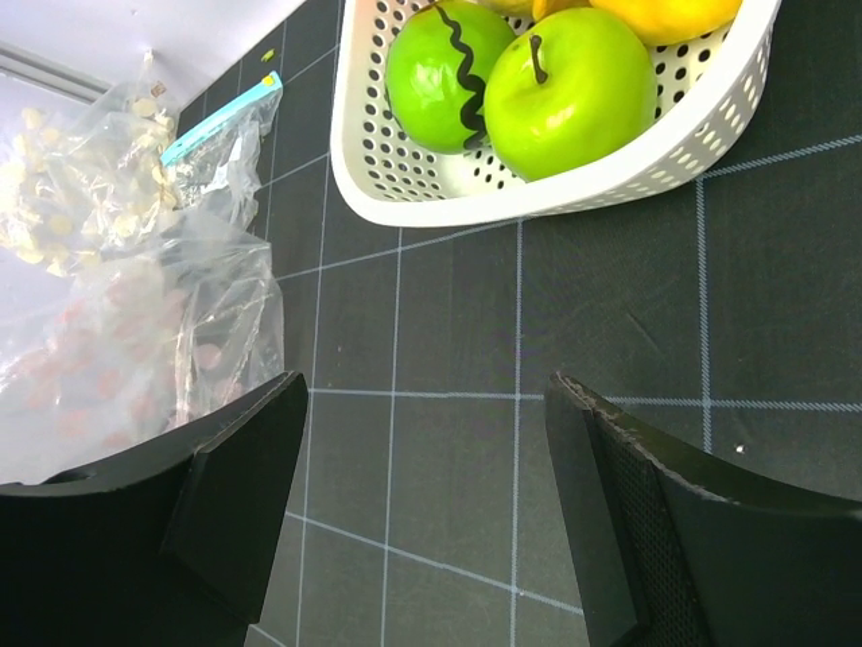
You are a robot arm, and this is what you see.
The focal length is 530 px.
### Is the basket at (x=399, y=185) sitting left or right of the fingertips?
Left

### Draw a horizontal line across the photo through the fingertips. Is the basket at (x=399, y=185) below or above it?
Above

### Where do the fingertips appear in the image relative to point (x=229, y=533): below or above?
Above

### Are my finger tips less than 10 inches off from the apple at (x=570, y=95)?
Yes

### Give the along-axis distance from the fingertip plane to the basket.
Approx. 7.5 inches

